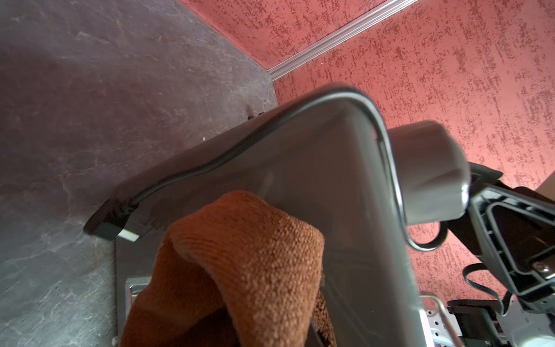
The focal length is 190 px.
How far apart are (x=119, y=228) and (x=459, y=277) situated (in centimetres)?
91.2

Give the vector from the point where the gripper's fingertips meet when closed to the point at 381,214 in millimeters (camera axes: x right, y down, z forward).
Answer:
(54, -30, 4)

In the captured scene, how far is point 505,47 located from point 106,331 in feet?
3.329

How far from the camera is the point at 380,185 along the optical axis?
0.336ft

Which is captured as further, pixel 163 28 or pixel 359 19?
pixel 359 19

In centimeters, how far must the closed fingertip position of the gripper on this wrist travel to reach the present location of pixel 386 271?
5.6

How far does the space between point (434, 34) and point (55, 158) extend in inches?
36.43

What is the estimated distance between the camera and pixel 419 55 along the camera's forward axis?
63.5 centimetres

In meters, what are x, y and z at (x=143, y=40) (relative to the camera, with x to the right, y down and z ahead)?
(-0.212, -0.199, 0.313)

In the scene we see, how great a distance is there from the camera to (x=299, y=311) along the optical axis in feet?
0.185

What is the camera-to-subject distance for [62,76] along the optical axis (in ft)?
0.695

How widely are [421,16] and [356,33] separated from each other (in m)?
0.191

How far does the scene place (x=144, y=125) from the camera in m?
0.280

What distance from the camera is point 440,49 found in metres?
0.611

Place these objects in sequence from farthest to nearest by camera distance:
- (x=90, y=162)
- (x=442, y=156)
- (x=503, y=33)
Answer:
1. (x=503, y=33)
2. (x=90, y=162)
3. (x=442, y=156)

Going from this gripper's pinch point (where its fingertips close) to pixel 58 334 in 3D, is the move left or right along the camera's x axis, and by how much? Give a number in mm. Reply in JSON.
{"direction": "left", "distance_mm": 188}

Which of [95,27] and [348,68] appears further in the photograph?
[348,68]

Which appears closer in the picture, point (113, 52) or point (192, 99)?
point (113, 52)

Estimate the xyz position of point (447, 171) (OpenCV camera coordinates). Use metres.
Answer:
(0.109, -0.001, 0.123)

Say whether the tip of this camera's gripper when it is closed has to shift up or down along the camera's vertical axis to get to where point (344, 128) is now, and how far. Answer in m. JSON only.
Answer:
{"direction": "up", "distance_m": 0.072}

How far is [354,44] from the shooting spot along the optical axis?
0.714m

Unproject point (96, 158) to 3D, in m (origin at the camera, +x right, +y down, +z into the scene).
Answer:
(-0.204, -0.015, 0.221)

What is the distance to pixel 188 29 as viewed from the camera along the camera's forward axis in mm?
413

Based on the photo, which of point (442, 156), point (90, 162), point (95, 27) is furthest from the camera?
point (95, 27)

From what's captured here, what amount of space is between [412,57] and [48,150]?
880 mm

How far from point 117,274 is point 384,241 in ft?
0.869

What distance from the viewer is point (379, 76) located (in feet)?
2.259
